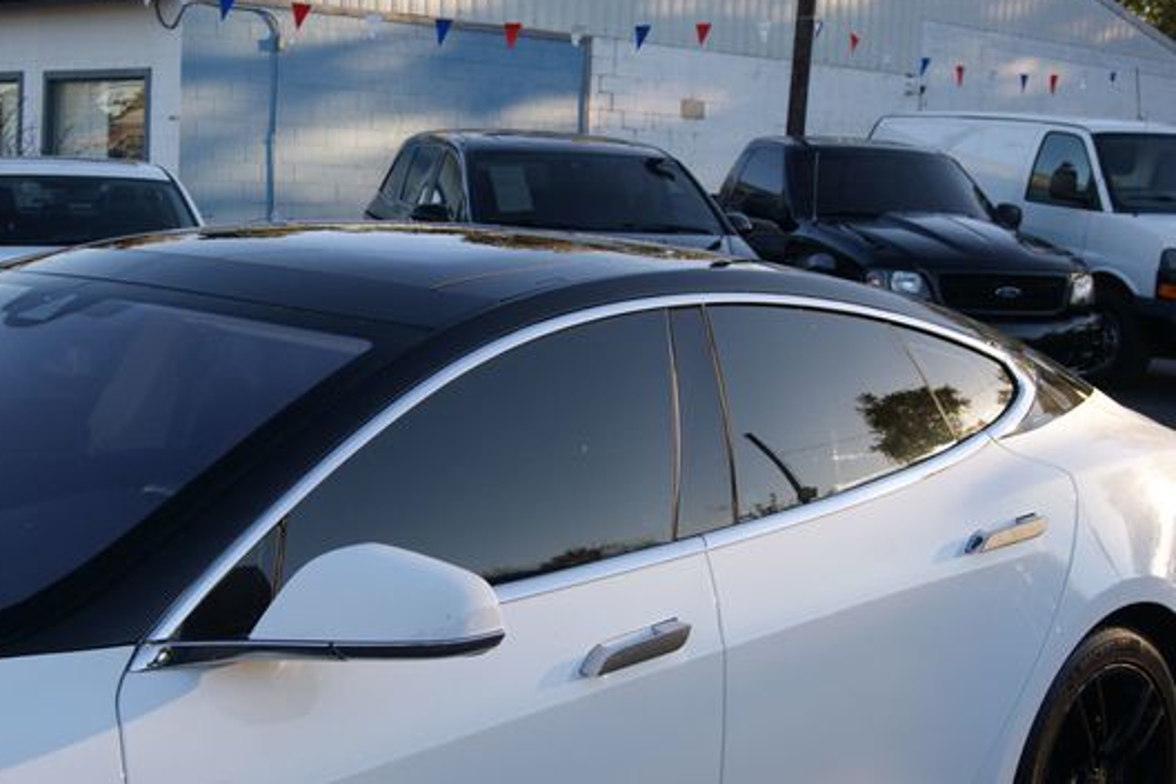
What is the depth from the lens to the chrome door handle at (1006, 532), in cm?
313.7
